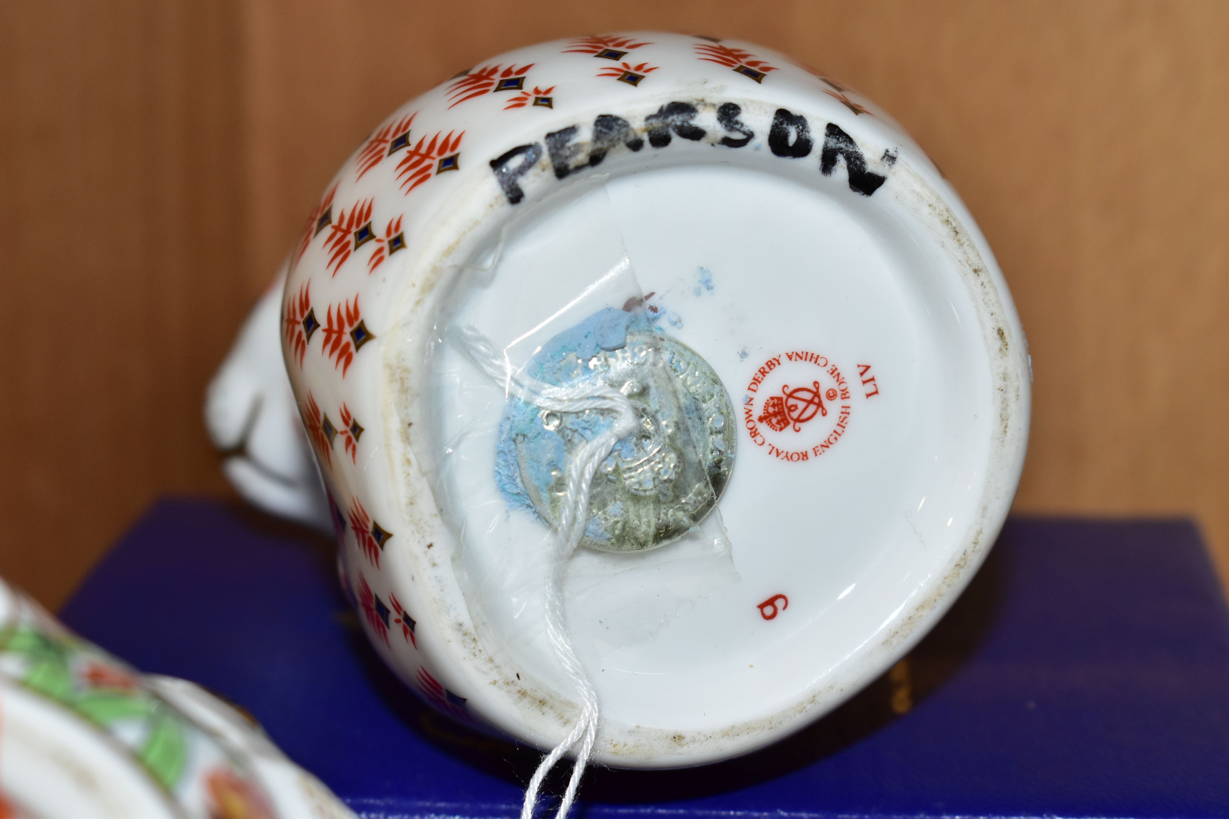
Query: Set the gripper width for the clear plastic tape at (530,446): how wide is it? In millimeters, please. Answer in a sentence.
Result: The width of the clear plastic tape at (530,446) is 27 mm.
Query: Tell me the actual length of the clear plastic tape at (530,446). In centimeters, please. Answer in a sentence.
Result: The longest measurement of the clear plastic tape at (530,446) is around 4.2 cm.
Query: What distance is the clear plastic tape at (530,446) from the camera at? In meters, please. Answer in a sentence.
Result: Seen from the camera, the clear plastic tape at (530,446) lies at a depth of 0.161 m.
